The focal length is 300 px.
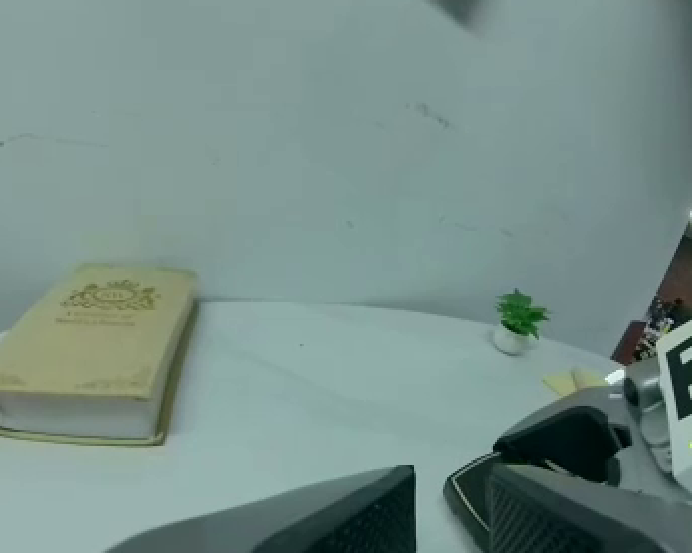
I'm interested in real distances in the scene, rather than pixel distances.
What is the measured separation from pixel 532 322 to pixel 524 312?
0.02 m

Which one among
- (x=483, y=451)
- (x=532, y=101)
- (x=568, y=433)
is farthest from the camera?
(x=532, y=101)

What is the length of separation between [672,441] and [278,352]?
34.7 cm

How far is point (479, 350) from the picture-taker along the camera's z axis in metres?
0.43

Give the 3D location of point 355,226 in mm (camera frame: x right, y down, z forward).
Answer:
(12, -74, 458)

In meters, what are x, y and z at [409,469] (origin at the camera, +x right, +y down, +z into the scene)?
(0.019, 0.069, 0.095)

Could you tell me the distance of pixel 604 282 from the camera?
0.84 meters

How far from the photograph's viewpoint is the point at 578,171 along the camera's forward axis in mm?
573

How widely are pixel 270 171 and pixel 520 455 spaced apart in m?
0.41

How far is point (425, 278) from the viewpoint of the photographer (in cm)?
53.7

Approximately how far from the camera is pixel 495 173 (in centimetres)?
50.3

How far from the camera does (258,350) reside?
1.124 ft

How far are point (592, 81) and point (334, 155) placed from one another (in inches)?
23.75

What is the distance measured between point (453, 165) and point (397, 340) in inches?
11.72

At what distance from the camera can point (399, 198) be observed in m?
0.46

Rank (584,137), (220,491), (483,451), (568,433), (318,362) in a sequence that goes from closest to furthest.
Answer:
(568,433) < (220,491) < (483,451) < (318,362) < (584,137)

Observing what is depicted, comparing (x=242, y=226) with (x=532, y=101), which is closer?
(x=242, y=226)

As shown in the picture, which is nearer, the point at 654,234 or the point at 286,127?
the point at 286,127

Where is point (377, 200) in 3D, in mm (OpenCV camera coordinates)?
(43, -113, 454)

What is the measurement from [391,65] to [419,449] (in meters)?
0.46

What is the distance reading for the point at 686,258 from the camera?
328.5 cm

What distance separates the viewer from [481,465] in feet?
0.56

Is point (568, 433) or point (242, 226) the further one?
point (242, 226)
